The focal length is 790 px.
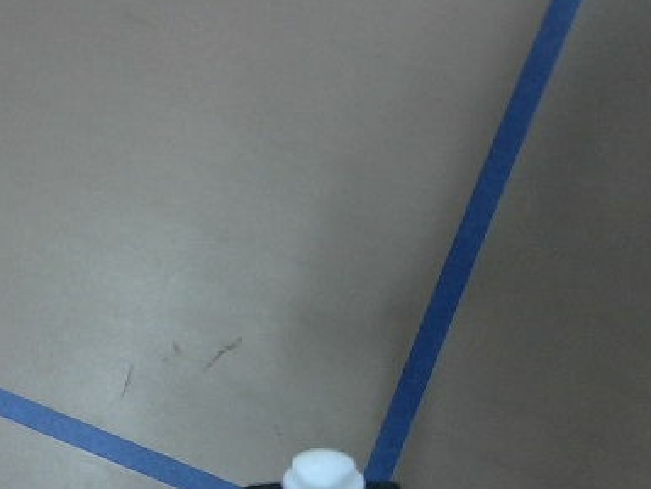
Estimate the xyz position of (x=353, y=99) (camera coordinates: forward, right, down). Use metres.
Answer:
(0.291, 0.010, -0.053)

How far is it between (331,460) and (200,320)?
14.9cm

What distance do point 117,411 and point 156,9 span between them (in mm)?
152

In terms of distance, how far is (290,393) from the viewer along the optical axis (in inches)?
11.60

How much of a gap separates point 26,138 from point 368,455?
0.176 meters

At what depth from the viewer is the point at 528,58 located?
291mm

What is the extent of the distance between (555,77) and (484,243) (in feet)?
0.212

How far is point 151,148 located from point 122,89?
0.081 ft

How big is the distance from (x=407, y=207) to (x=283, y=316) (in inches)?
2.40

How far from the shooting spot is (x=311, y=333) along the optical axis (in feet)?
0.964

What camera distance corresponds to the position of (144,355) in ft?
0.964

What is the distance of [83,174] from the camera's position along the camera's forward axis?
291 millimetres

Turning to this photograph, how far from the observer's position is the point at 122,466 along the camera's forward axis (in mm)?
295

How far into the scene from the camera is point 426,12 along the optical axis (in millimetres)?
290

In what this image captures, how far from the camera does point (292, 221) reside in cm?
29.2

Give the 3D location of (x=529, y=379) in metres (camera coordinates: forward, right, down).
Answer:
(0.295, 0.074, 0.049)

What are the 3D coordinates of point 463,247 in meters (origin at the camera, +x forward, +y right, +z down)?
(0.293, 0.050, 0.001)

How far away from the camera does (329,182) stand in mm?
292
